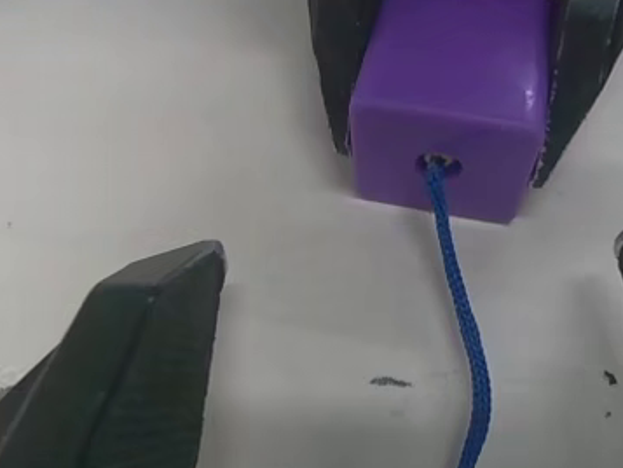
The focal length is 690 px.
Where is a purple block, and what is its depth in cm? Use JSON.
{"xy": [452, 82], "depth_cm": 10.4}
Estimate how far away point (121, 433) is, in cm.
6.1
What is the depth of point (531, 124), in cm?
10.1
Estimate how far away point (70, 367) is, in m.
0.063
